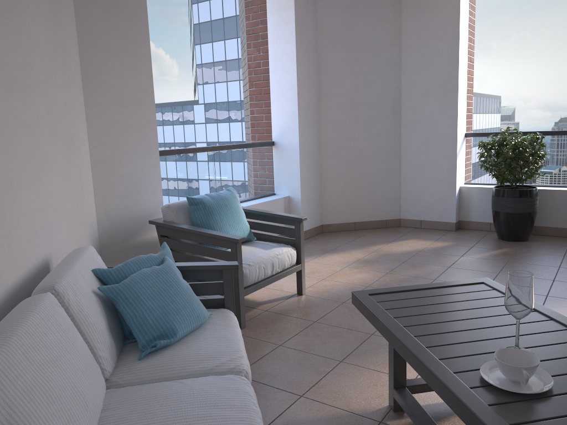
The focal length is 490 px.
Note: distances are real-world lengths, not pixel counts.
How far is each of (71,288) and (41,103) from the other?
3.20ft

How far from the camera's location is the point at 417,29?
550 cm

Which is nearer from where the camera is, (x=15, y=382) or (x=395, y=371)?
(x=15, y=382)

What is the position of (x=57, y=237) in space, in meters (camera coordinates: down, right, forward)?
(0.12, -1.08, 2.35)

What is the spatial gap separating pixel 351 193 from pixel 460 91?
1653 mm

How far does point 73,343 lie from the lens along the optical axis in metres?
1.51

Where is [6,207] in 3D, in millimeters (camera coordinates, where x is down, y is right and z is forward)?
(-19, -980, 1739)

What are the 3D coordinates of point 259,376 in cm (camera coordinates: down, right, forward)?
(84, -12, 252)

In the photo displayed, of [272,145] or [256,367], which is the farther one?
[272,145]

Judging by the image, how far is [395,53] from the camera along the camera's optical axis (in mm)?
5634

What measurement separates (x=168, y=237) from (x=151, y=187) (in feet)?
1.49

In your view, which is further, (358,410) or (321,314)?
(321,314)

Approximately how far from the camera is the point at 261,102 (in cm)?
546

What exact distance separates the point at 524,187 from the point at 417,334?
3.90 metres

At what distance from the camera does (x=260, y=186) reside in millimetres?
5335

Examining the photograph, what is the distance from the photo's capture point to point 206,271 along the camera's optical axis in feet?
7.98

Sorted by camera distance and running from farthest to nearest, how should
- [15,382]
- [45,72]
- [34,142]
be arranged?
[45,72] > [34,142] > [15,382]

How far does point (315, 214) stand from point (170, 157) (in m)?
2.02

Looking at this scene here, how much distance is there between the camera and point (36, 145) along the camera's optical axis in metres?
2.12

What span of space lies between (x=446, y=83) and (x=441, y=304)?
12.8 ft

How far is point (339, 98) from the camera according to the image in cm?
560

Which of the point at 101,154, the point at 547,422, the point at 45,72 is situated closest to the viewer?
the point at 547,422

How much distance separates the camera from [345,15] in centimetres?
546
